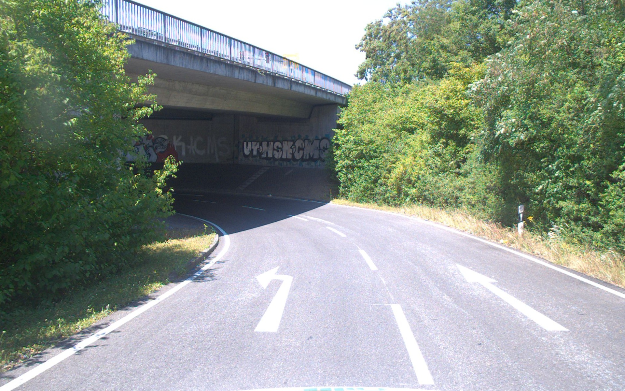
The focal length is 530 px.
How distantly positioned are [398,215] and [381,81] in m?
19.4

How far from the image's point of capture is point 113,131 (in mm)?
8804

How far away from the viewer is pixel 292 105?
3504 centimetres

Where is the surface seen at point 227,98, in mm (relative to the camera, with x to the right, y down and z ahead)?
(-4455, -4415, 26072)

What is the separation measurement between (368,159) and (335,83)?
31.1 ft

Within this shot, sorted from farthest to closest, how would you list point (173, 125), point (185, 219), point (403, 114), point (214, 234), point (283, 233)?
point (173, 125) > point (403, 114) > point (185, 219) > point (283, 233) > point (214, 234)

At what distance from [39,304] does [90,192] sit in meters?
1.99

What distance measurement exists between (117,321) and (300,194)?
27894 millimetres

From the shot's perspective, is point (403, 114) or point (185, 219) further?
point (403, 114)

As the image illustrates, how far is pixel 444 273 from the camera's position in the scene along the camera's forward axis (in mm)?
9765

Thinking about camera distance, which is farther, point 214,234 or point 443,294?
point 214,234

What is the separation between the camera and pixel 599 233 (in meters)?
10.8

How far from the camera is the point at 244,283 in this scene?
8.84 metres

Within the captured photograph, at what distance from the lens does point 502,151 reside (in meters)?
15.1

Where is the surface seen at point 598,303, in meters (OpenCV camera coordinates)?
(3.85, 1.46, 7.22)

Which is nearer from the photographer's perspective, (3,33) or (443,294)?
(3,33)

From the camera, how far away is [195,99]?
23.1 m

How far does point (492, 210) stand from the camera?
1721 centimetres

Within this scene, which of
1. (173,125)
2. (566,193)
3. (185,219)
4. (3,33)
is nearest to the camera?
(3,33)

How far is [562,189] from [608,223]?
1.82m

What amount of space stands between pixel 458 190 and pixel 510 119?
783cm

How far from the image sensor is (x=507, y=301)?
7.34 m

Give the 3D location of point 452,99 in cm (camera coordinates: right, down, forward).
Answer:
(622, -405, 2413)
